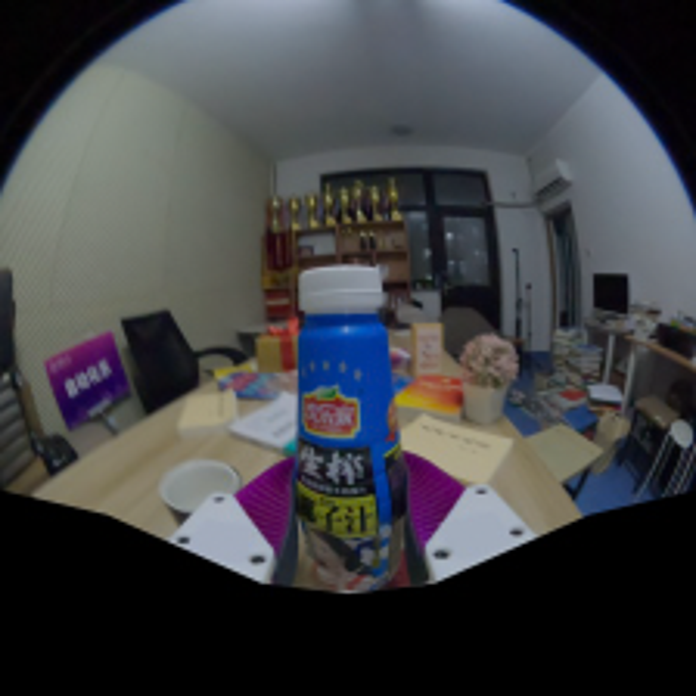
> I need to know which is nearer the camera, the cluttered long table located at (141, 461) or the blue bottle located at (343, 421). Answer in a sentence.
The blue bottle is nearer.
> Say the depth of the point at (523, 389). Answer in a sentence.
Its depth is about 2301 mm.
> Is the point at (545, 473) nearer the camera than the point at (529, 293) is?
Yes.
